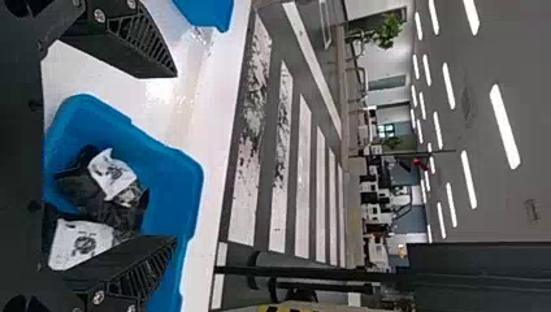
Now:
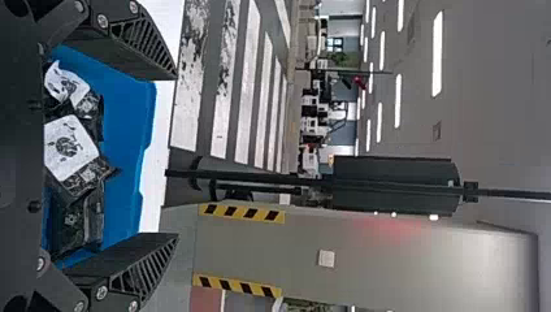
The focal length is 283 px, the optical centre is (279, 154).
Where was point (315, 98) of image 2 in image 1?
[373, 184]
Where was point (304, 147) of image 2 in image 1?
[369, 237]
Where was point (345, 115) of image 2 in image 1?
[409, 199]
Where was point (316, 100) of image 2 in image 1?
[375, 186]
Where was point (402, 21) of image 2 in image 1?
[453, 99]
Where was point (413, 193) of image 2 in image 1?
[528, 290]
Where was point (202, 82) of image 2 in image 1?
[258, 176]
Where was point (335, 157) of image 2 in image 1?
[408, 246]
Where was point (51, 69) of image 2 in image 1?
[100, 156]
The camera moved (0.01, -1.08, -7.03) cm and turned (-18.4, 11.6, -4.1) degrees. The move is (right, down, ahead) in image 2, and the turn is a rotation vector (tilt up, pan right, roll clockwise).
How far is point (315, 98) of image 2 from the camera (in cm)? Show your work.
Same point in image 1: (373, 184)
Lens distortion: small
With the camera's turn undone = (373, 184) rotated by (18.4, -11.6, 4.1) degrees = (314, 97)
Disparity in x = 314 − 315 = -1 px, too small to triangulate
Estimated depth ≈ 961.0 cm
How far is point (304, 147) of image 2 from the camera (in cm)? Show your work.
Same point in image 1: (369, 237)
Lens distortion: small
With the camera's turn undone = (369, 237) rotated by (18.4, -11.6, 4.1) degrees = (304, 146)
Disparity in y = 146 − 147 = -1 px, too small to triangulate
Estimated depth ≈ 970.2 cm
